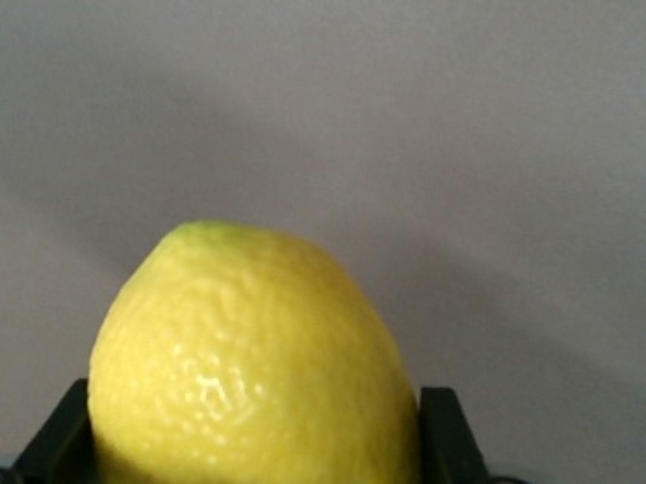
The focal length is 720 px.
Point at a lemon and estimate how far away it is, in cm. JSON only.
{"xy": [253, 401], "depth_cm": 12.4}
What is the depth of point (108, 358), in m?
0.136
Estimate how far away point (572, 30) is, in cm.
23.5
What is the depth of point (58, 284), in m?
0.282
